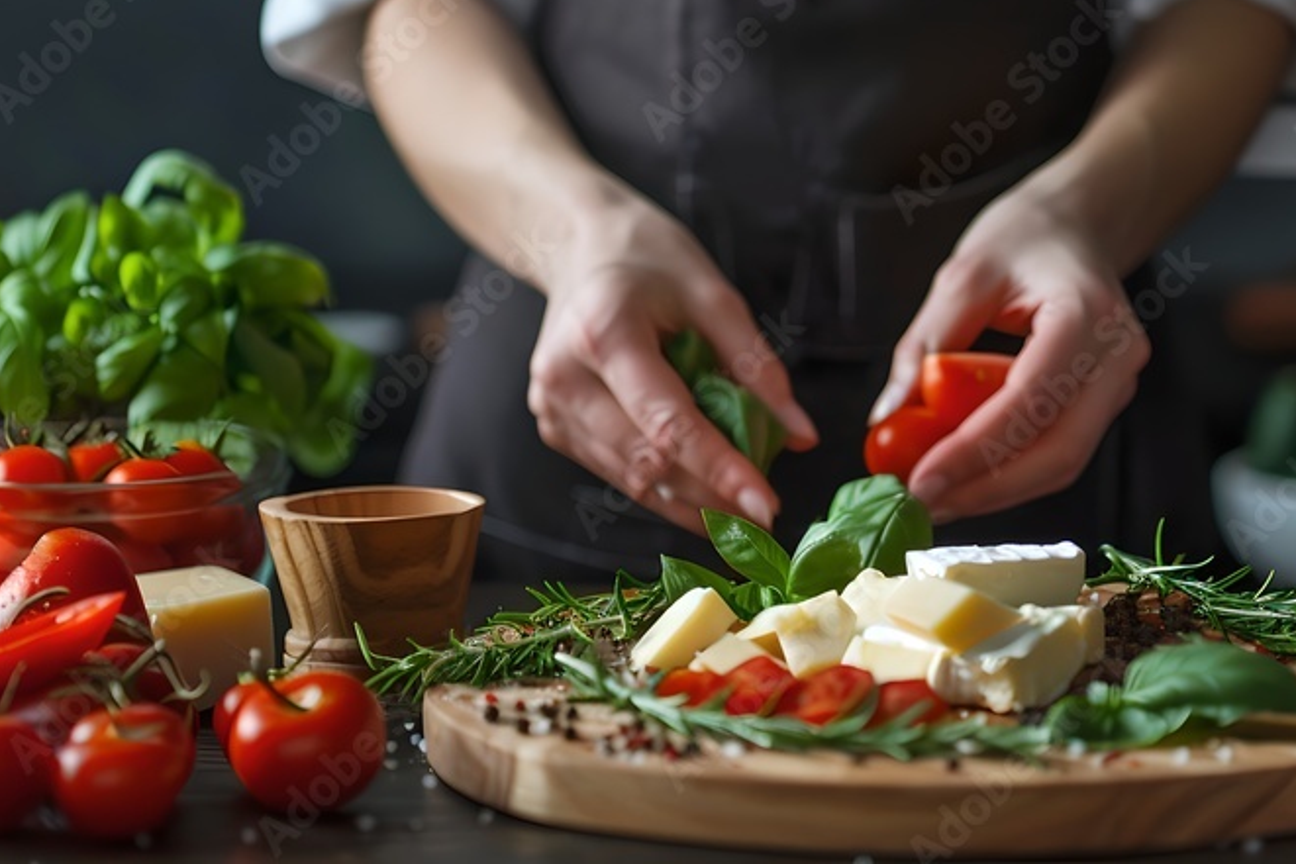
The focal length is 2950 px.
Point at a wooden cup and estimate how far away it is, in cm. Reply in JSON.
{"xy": [371, 569], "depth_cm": 110.9}
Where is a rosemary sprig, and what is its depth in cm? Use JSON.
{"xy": [804, 733], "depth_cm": 95.7}
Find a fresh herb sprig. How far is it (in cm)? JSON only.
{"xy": [1295, 616], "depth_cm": 111.8}
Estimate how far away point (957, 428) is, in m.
1.32
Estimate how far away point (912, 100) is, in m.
1.51
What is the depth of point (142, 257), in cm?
137.9
